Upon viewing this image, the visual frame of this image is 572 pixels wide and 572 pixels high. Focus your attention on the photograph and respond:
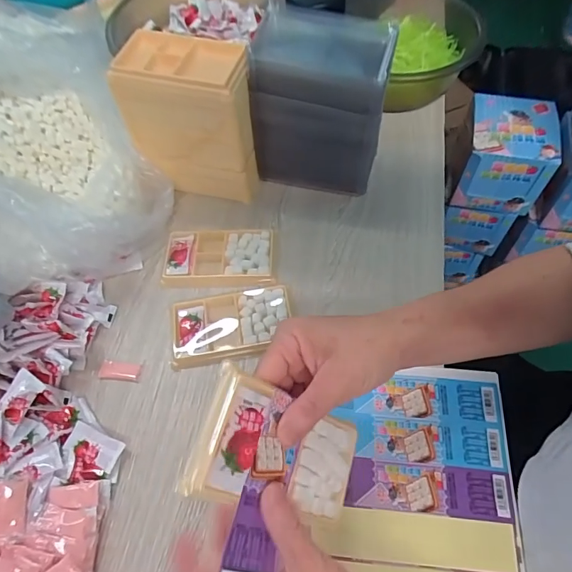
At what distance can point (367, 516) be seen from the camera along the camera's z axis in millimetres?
348

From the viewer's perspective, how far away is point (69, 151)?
616 mm

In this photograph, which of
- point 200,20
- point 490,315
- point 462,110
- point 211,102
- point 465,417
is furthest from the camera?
point 462,110

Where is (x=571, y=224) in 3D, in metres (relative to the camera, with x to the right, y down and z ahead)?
(0.544, -0.116, 0.824)

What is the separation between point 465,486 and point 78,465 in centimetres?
34.8

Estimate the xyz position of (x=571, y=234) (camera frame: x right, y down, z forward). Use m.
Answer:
(0.564, -0.100, 0.853)

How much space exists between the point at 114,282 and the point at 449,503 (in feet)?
1.370

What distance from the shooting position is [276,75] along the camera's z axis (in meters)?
0.447

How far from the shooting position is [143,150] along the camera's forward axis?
54.1 centimetres

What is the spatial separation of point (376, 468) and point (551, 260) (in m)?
0.228

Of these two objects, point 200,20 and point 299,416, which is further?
point 200,20

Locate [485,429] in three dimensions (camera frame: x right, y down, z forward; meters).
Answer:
(0.186, 0.134, 0.391)

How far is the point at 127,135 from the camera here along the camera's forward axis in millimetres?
532

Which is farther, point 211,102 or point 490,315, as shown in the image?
point 211,102

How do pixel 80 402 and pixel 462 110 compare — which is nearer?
pixel 80 402

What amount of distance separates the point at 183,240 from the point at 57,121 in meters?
0.270

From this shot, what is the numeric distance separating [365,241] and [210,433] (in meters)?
0.346

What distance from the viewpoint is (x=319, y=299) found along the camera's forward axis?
47.9cm

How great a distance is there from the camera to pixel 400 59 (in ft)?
2.111

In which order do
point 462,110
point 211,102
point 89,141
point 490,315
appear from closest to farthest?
point 490,315 → point 211,102 → point 89,141 → point 462,110

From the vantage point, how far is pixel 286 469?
26.8 centimetres

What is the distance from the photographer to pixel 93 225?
1.467 feet

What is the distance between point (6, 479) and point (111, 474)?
8.7cm
